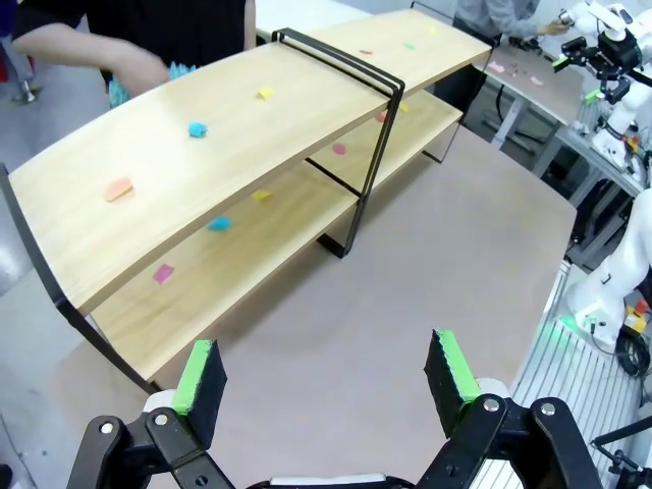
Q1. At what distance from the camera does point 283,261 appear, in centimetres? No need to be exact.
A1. ~47 cm

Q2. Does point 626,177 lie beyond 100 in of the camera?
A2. nope

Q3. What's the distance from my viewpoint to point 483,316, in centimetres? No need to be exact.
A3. ~66 cm

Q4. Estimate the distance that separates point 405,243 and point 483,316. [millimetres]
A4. ~211 mm

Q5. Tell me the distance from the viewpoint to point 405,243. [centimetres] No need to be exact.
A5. ~73 cm

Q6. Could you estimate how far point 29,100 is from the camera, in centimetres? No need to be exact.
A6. ~194 cm

